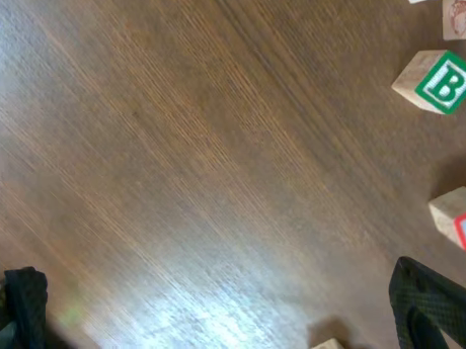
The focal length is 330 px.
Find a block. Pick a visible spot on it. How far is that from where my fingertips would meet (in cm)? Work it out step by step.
Where the fingertips would meet: pixel (205, 284), depth ≈ 9.5 cm
Block: pixel (438, 80), depth ≈ 20.7 cm
Ahead = object depth - fingertip depth = 20.7 - 9.5 = 11.2 cm
Right of the fingertips ≈ 14.7 cm
Down from the fingertips ≈ -8.9 cm
Distance = √(ahead² + right² + down²) = √(11.2² + 14.7² + (-8.9)²) = 20.5 cm
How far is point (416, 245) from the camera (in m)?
0.28
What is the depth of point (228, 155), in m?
0.26
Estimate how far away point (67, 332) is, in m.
0.33
